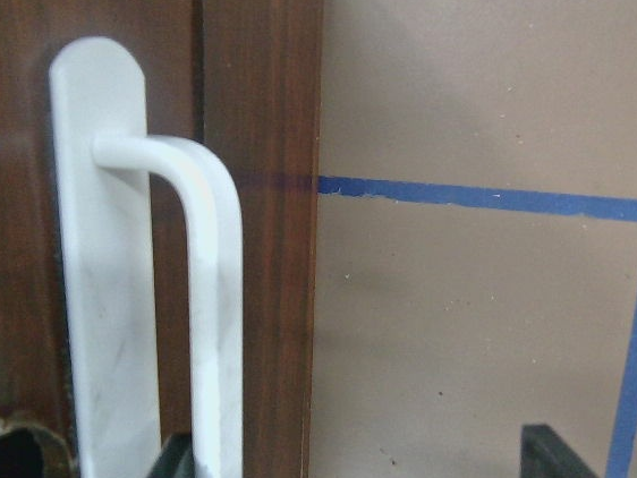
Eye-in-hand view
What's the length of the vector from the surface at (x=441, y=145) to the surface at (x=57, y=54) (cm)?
The distance of the surface at (x=441, y=145) from the surface at (x=57, y=54) is about 18.2 cm.
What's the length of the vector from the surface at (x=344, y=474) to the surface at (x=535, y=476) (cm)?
The distance of the surface at (x=344, y=474) from the surface at (x=535, y=476) is about 18.9 cm.
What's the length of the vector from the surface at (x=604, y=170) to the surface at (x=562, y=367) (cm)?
The distance of the surface at (x=604, y=170) from the surface at (x=562, y=367) is about 9.4 cm.
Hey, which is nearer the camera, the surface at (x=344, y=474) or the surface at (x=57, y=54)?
From the camera's viewpoint, the closer of the surface at (x=344, y=474) and the surface at (x=57, y=54) is the surface at (x=57, y=54).
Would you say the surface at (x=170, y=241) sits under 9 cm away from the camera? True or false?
false
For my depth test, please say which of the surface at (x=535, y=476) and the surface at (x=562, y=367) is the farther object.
Of the surface at (x=535, y=476) and the surface at (x=562, y=367), the one with the larger depth is the surface at (x=562, y=367).
